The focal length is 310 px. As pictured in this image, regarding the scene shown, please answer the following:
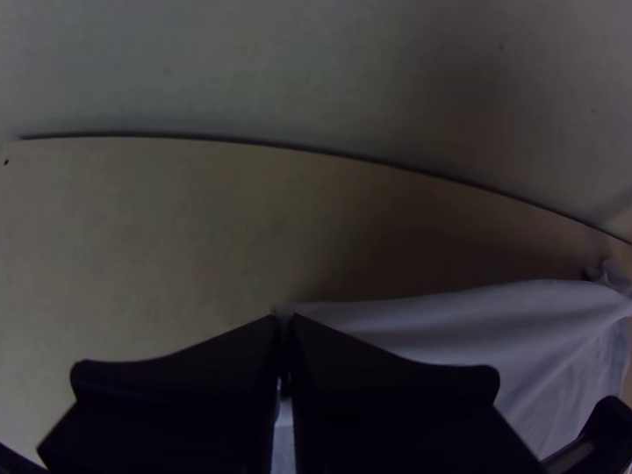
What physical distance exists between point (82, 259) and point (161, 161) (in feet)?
0.34

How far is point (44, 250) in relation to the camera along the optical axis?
0.17 meters

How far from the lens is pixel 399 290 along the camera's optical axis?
0.23 meters

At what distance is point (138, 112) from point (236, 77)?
99 mm

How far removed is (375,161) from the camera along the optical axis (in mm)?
293

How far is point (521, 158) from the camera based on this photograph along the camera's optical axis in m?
0.27

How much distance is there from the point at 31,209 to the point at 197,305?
0.19 m

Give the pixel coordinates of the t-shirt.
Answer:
(514, 326)

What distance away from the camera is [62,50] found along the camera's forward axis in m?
0.14

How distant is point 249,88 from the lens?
20.9 centimetres

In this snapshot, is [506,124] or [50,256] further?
[506,124]

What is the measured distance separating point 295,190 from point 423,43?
15.3 cm

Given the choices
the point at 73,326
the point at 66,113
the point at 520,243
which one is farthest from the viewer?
the point at 520,243

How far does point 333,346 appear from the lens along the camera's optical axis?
69 millimetres

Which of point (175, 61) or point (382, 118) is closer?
point (175, 61)

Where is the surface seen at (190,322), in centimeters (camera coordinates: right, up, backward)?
(-8.5, -5.9, -18.8)

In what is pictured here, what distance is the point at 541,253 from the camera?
0.30 metres

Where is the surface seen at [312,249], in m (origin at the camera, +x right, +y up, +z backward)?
(-0.003, -0.010, -0.230)
